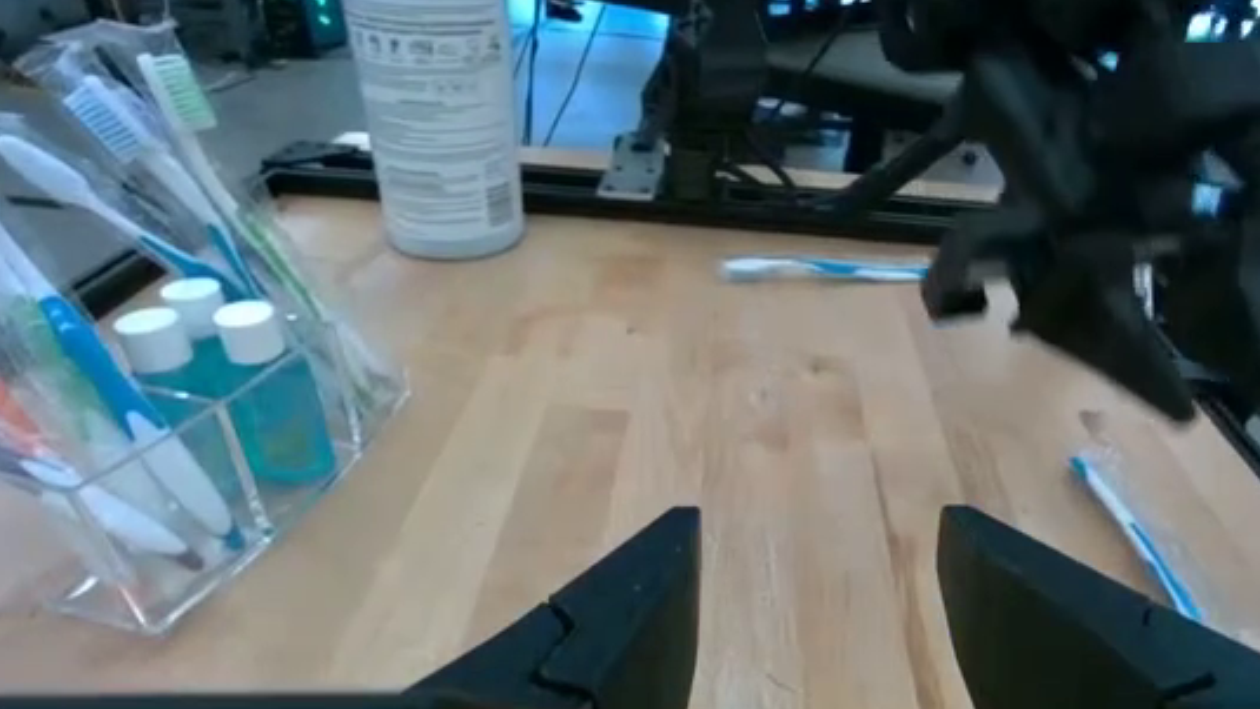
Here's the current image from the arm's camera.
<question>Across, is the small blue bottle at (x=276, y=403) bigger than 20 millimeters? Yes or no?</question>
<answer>Yes</answer>
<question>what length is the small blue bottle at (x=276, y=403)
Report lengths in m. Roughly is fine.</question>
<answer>0.09 meters</answer>
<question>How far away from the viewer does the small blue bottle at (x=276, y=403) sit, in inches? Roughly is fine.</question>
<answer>13 inches</answer>
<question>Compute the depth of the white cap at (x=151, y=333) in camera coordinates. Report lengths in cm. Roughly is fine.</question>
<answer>31 centimeters</answer>
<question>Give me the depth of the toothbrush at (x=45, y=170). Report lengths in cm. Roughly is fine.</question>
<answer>30 centimeters</answer>
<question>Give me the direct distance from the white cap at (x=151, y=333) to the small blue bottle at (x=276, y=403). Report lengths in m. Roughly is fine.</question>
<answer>0.05 meters</answer>
